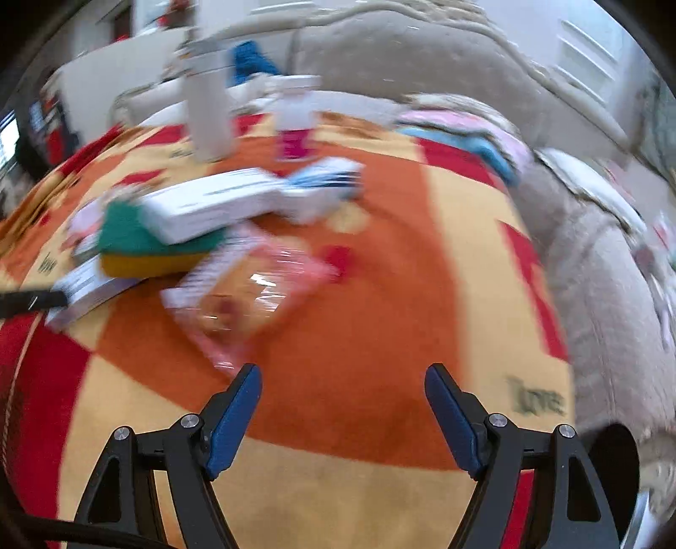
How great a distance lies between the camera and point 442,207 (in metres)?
0.241

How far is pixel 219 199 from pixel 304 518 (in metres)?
0.188

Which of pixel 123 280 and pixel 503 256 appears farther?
pixel 503 256

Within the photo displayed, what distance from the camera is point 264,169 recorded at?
261 millimetres

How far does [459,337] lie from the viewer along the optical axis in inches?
6.02

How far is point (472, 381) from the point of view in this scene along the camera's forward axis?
0.448 ft

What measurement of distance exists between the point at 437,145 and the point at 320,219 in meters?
0.312

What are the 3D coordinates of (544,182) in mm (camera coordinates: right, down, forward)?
(802, -462, 711)

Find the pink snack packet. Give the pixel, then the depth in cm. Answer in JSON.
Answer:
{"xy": [249, 296], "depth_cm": 13.8}

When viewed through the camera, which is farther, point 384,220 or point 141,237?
point 384,220

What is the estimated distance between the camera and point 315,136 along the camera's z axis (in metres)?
0.328

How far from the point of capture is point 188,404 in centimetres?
11.8

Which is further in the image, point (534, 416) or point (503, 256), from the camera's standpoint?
point (503, 256)

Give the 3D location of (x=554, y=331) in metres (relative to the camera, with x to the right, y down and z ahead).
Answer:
(0.185, 0.027, 0.168)

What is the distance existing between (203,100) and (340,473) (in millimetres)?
368

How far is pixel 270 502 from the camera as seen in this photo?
0.307 ft

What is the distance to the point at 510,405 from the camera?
0.128m

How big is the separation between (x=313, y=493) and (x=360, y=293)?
12.1 cm
